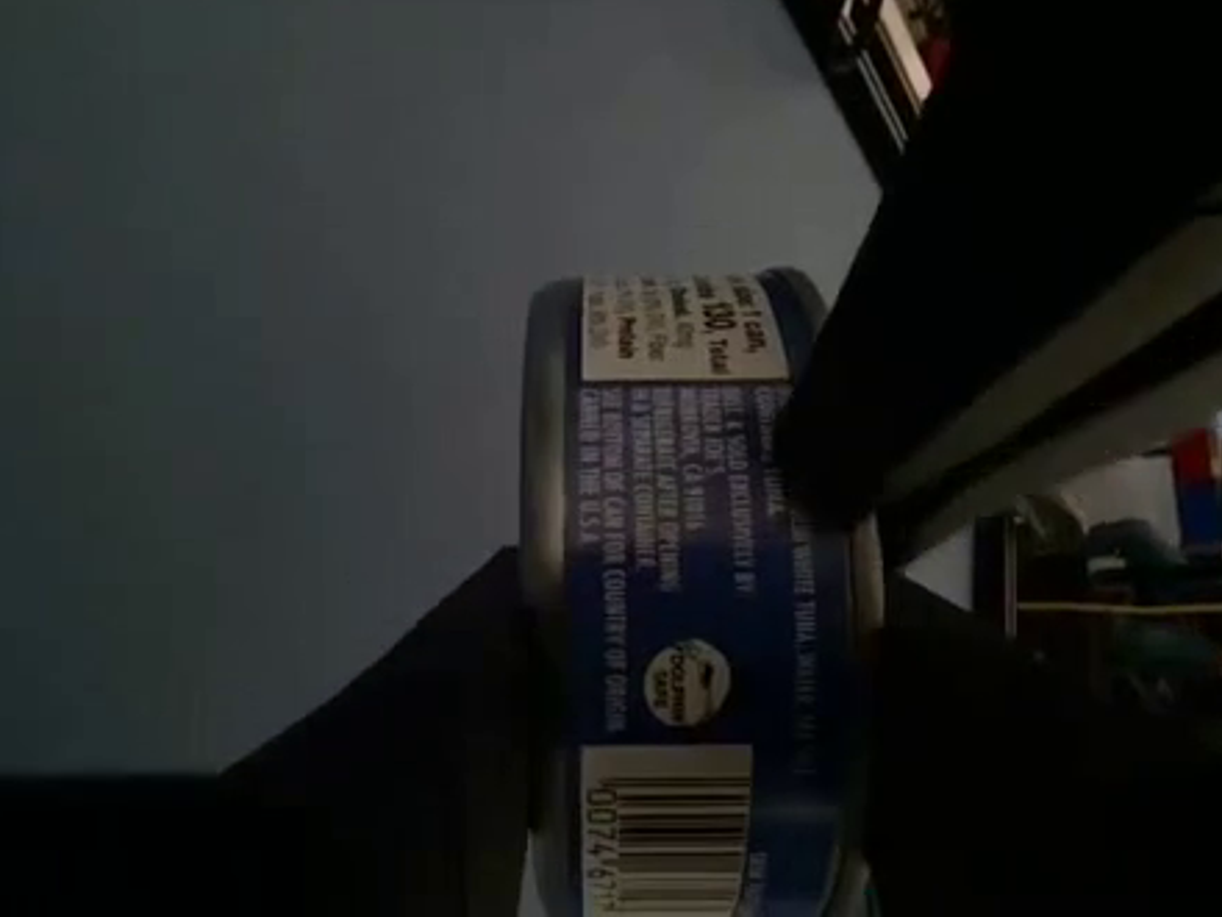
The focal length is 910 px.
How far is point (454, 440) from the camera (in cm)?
21.8
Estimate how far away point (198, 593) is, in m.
0.162
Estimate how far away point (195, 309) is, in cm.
17.0
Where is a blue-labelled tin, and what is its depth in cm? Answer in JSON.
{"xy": [704, 601], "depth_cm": 8.1}
